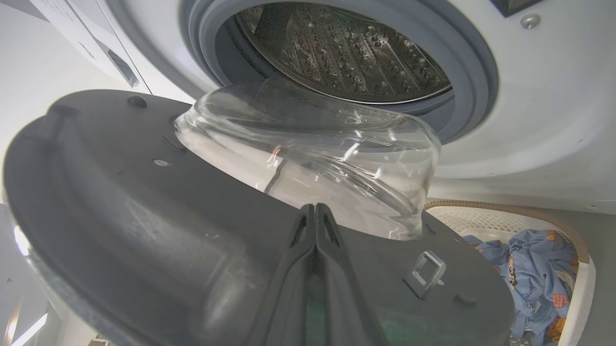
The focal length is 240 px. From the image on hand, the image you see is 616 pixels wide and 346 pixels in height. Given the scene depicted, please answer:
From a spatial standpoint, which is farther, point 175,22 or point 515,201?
point 515,201

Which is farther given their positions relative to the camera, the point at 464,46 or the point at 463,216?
the point at 463,216

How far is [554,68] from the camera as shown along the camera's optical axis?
12.5cm

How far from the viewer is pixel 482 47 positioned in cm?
13.2

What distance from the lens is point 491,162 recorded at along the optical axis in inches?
12.05

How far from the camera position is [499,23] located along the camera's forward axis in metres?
0.112

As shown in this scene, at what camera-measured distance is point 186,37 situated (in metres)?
0.216

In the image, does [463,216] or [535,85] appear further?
[463,216]

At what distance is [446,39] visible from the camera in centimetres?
13.4

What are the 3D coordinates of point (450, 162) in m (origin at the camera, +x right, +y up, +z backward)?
(0.223, 0.017, -0.358)

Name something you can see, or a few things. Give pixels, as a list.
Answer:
- glass bowl (313,144)
- washing machine door (120,202)

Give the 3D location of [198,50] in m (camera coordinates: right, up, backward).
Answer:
(-0.110, 0.126, -0.238)

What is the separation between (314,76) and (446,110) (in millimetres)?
218

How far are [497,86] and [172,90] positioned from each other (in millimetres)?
384

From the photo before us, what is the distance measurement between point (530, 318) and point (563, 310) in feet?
0.246

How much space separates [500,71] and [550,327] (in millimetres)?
393

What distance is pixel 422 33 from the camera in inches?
5.28

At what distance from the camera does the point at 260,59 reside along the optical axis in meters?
0.344
